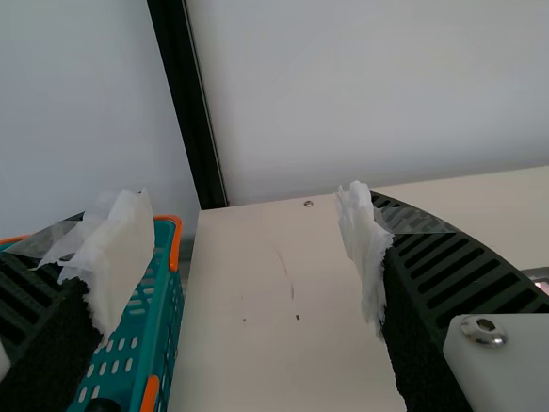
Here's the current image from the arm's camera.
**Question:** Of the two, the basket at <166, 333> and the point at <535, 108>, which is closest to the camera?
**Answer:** basket at <166, 333>

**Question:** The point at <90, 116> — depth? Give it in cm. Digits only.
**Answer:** 53.5

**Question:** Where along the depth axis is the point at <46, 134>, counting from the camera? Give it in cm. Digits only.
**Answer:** 54.5

